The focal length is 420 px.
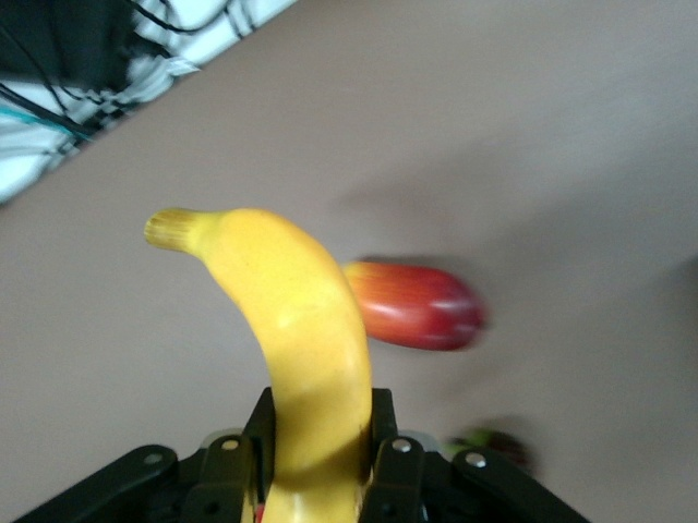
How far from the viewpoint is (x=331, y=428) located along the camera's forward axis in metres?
0.131

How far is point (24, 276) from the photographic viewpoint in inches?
16.59

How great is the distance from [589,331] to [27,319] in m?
0.532

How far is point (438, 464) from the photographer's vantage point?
0.118 metres

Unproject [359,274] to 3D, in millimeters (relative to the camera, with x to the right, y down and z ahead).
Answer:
(5, 6, 329)

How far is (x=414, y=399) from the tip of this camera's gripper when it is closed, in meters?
0.227

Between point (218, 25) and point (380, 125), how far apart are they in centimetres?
16.9

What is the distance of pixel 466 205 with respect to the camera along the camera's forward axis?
0.356 m

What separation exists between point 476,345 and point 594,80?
23.6 centimetres

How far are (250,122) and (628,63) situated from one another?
31.5cm

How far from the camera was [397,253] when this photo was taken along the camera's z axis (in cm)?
36.7

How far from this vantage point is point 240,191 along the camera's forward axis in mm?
383

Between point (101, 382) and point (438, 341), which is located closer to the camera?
point (438, 341)

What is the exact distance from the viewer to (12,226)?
419 mm

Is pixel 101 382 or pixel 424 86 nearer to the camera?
pixel 424 86

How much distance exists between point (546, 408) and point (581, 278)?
0.374 feet

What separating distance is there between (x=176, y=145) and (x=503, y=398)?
371 millimetres

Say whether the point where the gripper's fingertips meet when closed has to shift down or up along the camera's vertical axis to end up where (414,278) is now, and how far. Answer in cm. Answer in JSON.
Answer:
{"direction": "up", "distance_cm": 5.3}

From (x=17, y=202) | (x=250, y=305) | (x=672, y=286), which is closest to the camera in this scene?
(x=250, y=305)

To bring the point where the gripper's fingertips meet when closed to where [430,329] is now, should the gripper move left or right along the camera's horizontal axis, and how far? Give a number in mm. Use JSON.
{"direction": "right", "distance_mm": 67}

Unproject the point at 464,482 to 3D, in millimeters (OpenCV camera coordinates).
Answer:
(28, 54, 105)

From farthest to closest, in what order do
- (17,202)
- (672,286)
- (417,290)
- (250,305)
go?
(17,202) > (672,286) > (417,290) > (250,305)

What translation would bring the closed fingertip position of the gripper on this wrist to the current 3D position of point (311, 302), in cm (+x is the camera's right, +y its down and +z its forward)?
(-0.3, -5.1, -2.8)

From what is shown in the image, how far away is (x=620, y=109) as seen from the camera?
0.334 m

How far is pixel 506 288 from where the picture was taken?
0.356 metres

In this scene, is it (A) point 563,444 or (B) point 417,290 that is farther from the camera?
(A) point 563,444

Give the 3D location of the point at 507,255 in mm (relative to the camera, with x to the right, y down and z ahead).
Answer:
(130, -9, 354)
